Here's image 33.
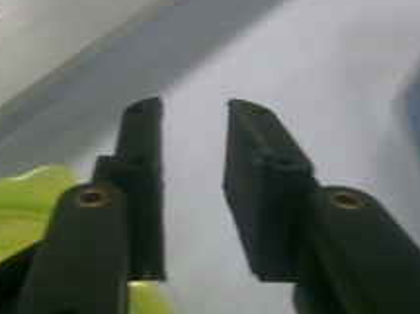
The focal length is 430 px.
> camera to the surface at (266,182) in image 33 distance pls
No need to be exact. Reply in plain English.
Around 9 centimetres.
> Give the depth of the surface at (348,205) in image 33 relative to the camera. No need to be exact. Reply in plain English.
About 8 centimetres.
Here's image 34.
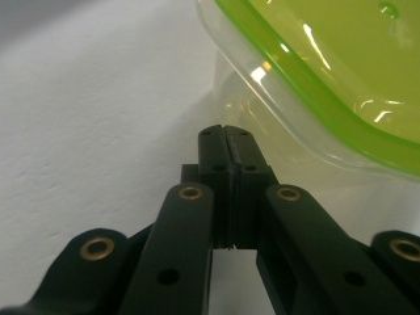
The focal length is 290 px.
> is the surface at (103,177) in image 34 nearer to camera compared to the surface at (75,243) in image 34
no
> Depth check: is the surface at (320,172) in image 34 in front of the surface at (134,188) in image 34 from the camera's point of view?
no
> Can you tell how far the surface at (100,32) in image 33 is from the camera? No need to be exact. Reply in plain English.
21 centimetres from the camera.
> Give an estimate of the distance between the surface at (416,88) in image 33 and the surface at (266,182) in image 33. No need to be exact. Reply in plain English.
Just about 14 centimetres.
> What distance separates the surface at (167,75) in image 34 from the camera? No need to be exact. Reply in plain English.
It's 14 centimetres away.
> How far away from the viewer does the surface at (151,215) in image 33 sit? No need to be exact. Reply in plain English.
Somewhere near 9 centimetres.
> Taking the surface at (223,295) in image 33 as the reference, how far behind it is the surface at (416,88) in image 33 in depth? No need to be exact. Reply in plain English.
About 3 centimetres.
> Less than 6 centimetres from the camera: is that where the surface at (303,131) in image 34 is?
no
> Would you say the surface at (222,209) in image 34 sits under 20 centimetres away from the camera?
yes
